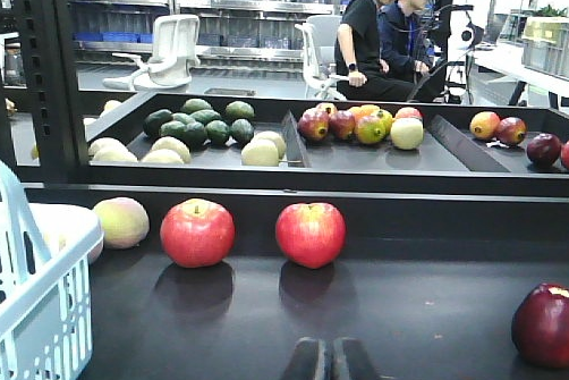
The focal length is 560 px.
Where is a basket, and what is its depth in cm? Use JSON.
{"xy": [30, 321], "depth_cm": 42.4}
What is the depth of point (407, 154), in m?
1.396
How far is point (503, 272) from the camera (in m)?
0.809
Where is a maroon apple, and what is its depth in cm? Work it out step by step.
Position in the image: (543, 148)
Endpoints: (534, 138), (555, 160)
Span in the image = sqrt((555 - 534)^2 + (160 - 138)^2) = 30 px
Actual span ≈ 7.0 cm
Depth = focal length * actual span / span in the image = 560 * 7.0 / 30 = 130.7 cm
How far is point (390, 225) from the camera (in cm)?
90.1
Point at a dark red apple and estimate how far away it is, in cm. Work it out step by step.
Position in the image: (551, 323)
Endpoints: (550, 284), (550, 366)
Span in the image = 366 - 284 = 82 px
Actual span ≈ 8.4 cm
Depth = focal length * actual span / span in the image = 560 * 8.4 / 82 = 57.4 cm
